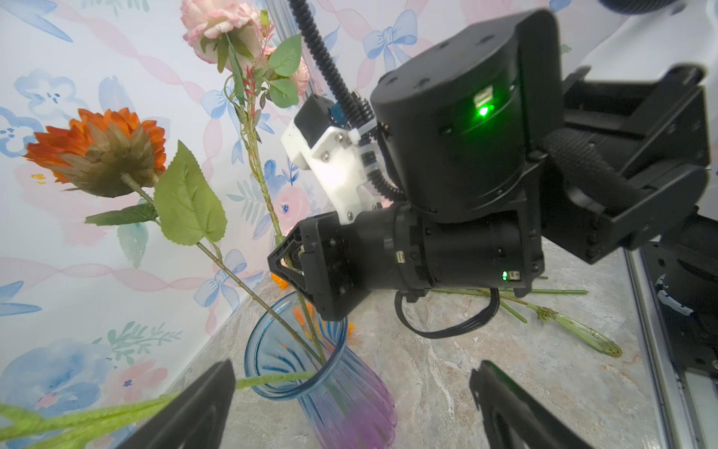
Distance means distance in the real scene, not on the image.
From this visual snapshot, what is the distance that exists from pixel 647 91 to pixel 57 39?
0.69 metres

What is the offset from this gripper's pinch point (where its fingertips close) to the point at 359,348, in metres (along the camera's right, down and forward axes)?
(0.012, 0.143, 0.347)

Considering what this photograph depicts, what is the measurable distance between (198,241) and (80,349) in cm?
39.8

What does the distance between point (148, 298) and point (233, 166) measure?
322 millimetres

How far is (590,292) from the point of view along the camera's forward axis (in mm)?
386

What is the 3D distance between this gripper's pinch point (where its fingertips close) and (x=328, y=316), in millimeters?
74

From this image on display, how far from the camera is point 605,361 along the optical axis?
0.32 m

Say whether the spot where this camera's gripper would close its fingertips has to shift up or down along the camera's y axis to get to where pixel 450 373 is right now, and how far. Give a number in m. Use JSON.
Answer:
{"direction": "down", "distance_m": 0.145}

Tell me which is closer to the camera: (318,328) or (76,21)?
(318,328)

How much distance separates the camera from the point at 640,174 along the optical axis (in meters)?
0.11

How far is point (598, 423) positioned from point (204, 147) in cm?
77.6

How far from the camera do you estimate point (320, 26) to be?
2.162 ft

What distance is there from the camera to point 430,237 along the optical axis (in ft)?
0.47

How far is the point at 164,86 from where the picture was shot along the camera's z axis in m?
0.50

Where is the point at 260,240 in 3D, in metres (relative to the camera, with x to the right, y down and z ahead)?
(-0.258, 0.027, 0.700)

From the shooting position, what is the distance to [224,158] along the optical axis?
0.61 metres

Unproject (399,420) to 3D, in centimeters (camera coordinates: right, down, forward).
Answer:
(6.5, 24.4, 34.6)

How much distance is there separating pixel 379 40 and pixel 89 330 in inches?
31.87

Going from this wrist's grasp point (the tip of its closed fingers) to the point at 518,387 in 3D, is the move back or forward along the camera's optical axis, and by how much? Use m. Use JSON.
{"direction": "back", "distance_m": 0.017}

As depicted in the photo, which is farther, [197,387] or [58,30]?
[58,30]

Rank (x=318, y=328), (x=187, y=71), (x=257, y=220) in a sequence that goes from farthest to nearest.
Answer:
(x=257, y=220) → (x=187, y=71) → (x=318, y=328)

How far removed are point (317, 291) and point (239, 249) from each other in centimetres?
55.9

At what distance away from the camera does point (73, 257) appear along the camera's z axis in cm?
41.6

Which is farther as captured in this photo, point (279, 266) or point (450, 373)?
point (450, 373)

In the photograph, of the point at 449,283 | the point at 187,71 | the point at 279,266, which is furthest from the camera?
the point at 187,71

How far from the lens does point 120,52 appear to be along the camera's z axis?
0.45m

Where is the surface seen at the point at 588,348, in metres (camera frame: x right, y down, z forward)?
(0.314, 0.148, 0.335)
